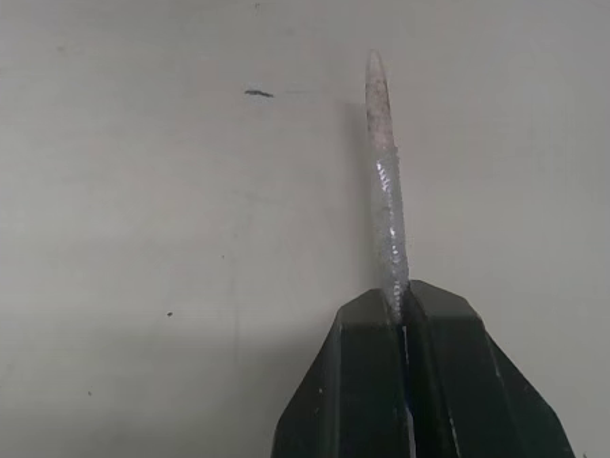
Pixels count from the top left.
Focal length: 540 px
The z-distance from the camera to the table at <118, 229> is 0.11 metres.
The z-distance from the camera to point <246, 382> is 0.10 metres.
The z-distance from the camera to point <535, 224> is 0.11 metres.
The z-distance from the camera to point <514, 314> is 0.10 metres.
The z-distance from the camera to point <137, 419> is 0.09 metres.
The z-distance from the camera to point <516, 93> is 0.12 metres.
